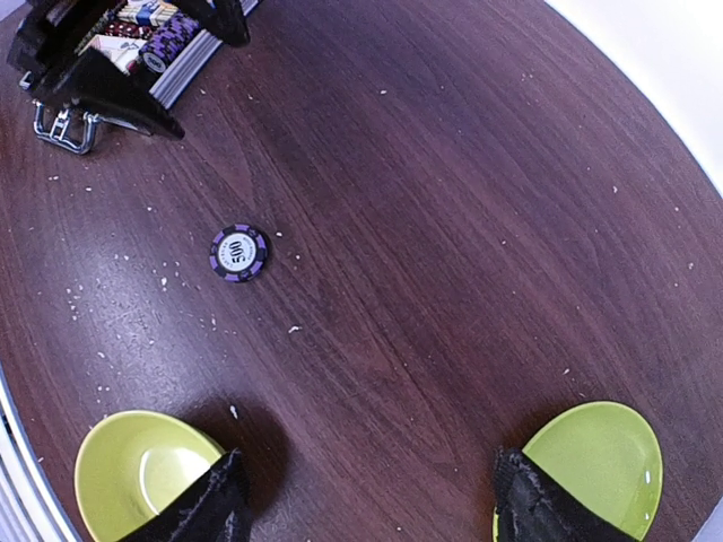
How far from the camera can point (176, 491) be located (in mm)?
202

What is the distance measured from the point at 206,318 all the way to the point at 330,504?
14.8 cm

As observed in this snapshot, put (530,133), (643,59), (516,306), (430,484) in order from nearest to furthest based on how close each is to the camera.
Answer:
(430,484)
(516,306)
(530,133)
(643,59)

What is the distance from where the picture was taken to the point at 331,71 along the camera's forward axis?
305 mm

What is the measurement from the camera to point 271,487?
0.22 m

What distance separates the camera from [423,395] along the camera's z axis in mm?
239

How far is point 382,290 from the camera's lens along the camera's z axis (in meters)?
0.26

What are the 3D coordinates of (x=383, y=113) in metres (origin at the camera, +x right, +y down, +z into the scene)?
(0.013, -0.126, 0.295)

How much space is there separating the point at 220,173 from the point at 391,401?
20.6 cm

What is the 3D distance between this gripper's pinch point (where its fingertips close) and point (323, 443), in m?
0.15

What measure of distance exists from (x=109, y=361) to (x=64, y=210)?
14.2 cm

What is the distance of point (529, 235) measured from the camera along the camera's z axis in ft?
0.90

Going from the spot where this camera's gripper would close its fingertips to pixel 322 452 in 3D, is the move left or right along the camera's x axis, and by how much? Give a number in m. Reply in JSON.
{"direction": "left", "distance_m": 0.030}

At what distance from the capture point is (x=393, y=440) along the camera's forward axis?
0.753ft

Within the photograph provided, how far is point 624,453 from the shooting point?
22.5 centimetres

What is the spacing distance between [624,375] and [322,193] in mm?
274

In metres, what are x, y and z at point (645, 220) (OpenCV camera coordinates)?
(0.256, -0.044, 0.287)

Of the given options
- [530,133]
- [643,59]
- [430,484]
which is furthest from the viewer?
[643,59]

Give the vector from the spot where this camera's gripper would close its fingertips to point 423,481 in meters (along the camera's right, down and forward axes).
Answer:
(0.035, 0.085, 0.131)

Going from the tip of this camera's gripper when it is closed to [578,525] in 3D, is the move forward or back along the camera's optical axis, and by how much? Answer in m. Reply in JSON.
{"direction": "back", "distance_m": 0.039}

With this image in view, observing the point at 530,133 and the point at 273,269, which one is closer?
the point at 273,269

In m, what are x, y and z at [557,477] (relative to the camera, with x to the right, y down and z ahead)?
(0.135, 0.148, 0.222)

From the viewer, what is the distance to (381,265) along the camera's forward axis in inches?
10.24

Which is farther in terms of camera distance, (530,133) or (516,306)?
(530,133)

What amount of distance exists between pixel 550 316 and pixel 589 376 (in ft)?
0.19

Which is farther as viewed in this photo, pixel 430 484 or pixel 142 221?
pixel 142 221

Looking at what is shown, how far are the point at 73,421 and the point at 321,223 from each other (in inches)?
9.65
